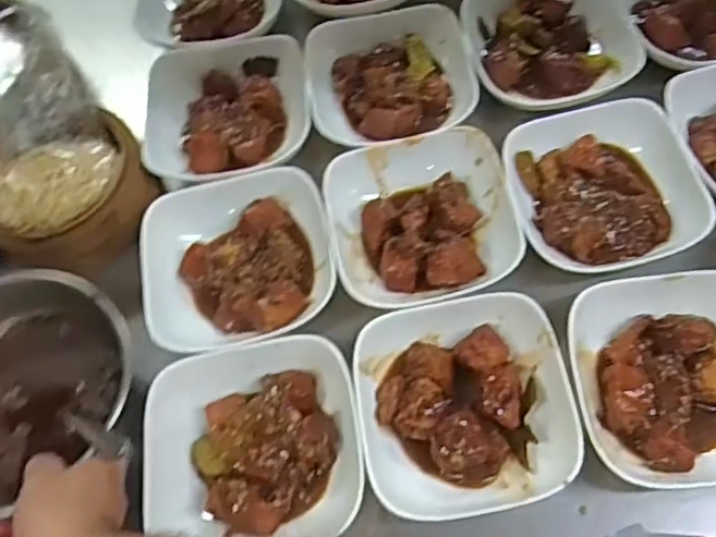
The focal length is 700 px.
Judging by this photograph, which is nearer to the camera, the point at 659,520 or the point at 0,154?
the point at 659,520

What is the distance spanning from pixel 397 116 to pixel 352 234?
119 millimetres

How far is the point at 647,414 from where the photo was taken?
1.619 feet

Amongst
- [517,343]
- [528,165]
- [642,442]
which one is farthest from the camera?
[528,165]

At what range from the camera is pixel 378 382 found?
53.1 cm

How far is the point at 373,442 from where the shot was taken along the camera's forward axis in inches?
19.79

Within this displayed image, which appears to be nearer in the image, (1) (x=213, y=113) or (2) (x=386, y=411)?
(2) (x=386, y=411)

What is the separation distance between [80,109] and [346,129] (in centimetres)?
23.1

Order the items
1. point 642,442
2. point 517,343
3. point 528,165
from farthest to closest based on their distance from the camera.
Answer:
point 528,165 → point 517,343 → point 642,442

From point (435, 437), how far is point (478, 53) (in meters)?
0.352

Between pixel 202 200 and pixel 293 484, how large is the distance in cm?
24.3

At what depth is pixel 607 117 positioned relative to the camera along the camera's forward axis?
586 mm

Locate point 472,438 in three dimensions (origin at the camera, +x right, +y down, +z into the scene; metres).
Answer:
(0.081, 0.119, 0.495)

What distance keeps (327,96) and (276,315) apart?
22.1 cm

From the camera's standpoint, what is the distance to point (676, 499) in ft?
1.685

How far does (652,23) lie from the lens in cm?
63.5

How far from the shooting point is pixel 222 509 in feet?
1.600

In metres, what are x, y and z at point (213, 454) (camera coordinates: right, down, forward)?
(-0.102, 0.132, 0.519)

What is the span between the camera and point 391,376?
1.751 ft

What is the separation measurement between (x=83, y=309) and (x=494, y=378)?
0.321 meters

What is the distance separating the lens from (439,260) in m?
0.547

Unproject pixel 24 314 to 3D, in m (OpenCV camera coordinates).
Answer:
(-0.253, 0.033, 0.557)

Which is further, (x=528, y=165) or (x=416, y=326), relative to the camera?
(x=528, y=165)
